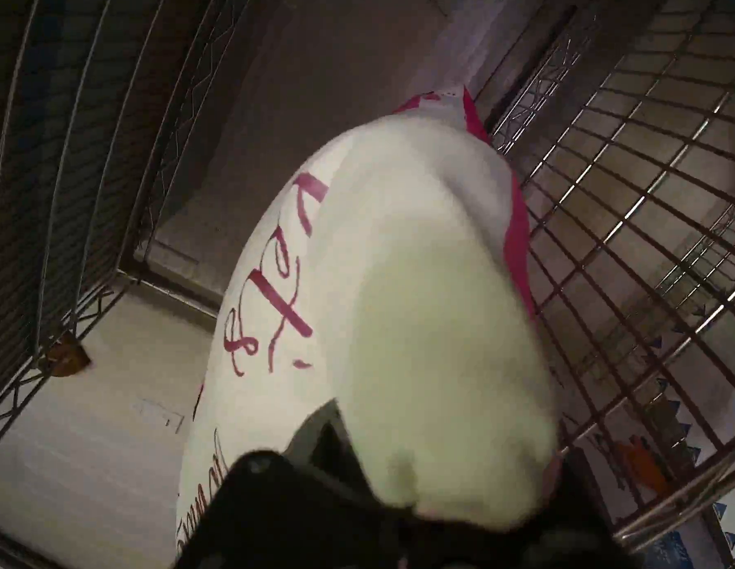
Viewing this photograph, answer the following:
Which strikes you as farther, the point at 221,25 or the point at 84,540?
the point at 84,540

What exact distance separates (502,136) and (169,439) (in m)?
0.973

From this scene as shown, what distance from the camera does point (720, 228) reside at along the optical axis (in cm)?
53.0

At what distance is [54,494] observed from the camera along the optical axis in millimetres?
1204

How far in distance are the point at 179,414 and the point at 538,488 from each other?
0.958 m

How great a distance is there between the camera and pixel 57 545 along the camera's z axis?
1.438 metres

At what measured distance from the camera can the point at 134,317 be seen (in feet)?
2.451

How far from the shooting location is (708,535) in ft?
1.084

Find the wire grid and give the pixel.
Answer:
(704, 220)

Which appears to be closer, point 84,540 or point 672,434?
point 672,434

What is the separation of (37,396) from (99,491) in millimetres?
451

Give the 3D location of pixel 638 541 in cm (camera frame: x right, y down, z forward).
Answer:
(11.6, 11.3, 14.6)

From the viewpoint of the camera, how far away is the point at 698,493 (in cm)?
12.8

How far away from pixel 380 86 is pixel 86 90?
0.412 metres

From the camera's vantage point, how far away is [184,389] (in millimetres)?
832

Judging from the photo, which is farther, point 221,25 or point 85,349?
point 85,349

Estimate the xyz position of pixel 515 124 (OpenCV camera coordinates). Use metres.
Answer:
(0.227, -0.250, 0.586)

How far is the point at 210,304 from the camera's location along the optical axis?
627 mm
